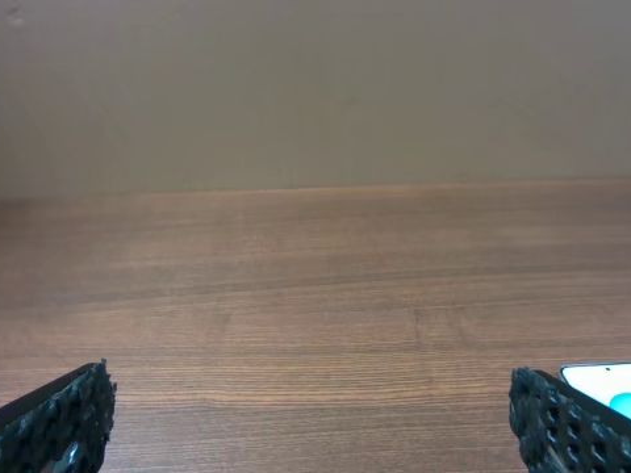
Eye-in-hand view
**Question:** For alignment with the phone at (630, 386), what lateral step should the arm take? Reply in plain English.
**Answer:** To line the gripper up with the phone at (630, 386), it needs to move 8.4 in right.

**Question:** tcp to the phone at (630, 386) along the approach axis, how far
Reply in plain English.
**Answer:** Measured along the approach axis, the fingertips are short of the phone at (630, 386) by 5.7 in.

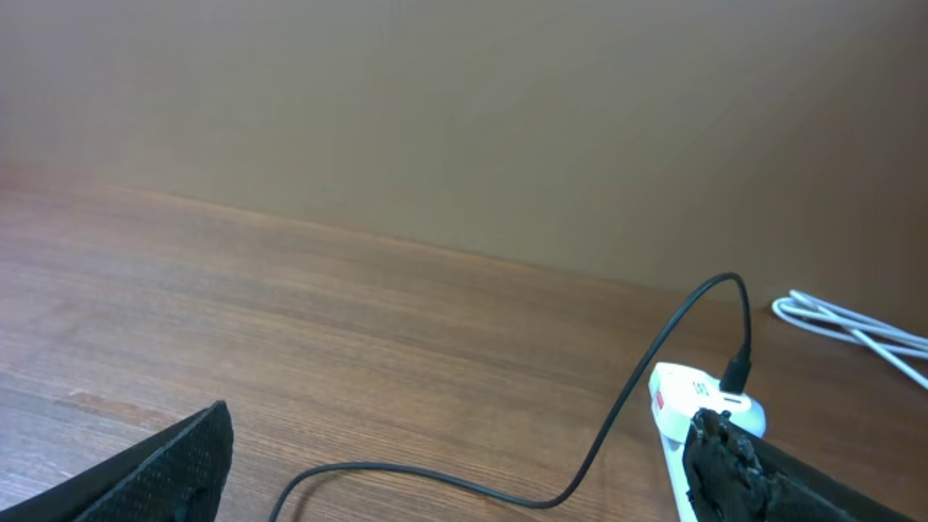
**Question:** For alignment with the white adapter at (682, 384), what lateral step should the arm take? Reply in plain English.
**Answer:** To line the gripper up with the white adapter at (682, 384), it needs to move 6.3 in right.

**Question:** tcp to the white adapter at (682, 384) along the approach axis, how far
Reply in plain English.
**Answer:** Measured along the approach axis, the fingertips are short of the white adapter at (682, 384) by 7.8 in.

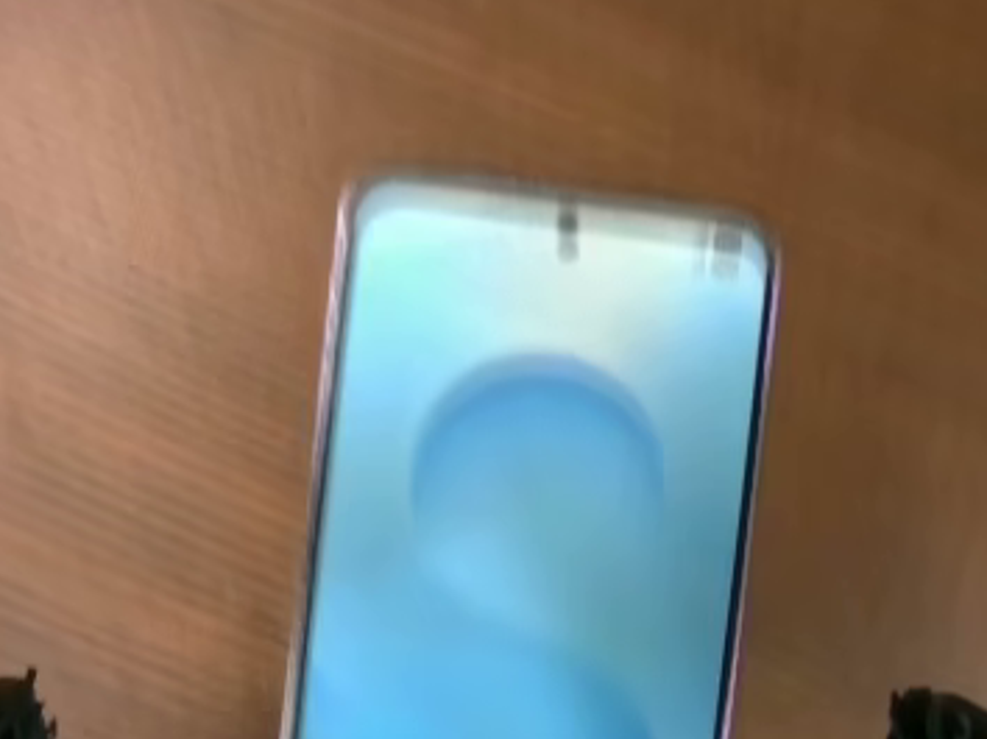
**Question:** For alignment with the phone at (556, 313), what lateral step should the arm take? Reply in plain English.
**Answer:** To line the gripper up with the phone at (556, 313), it needs to move 0.5 in right.

**Question:** tcp to the phone at (556, 313) along the approach axis, how far
Reply in plain English.
**Answer:** Measured along the approach axis, the fingertips are short of the phone at (556, 313) by 2.6 in.

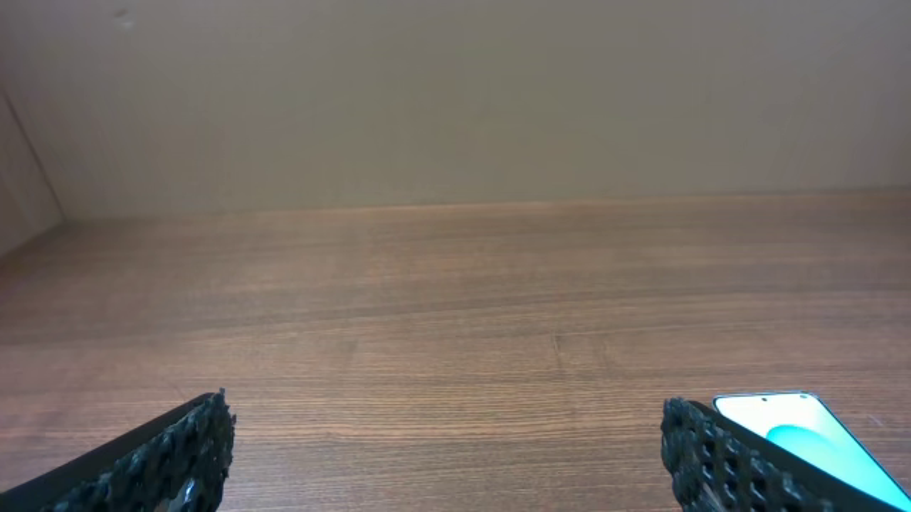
**Question:** For alignment with the phone at (789, 417), what lateral step should the arm take? Reply in plain English.
**Answer:** To line the gripper up with the phone at (789, 417), it needs to move 8.4 in right.

**Question:** tcp to the phone at (789, 417) along the approach axis, how far
Reply in plain English.
**Answer:** Measured along the approach axis, the fingertips are short of the phone at (789, 417) by 5.7 in.

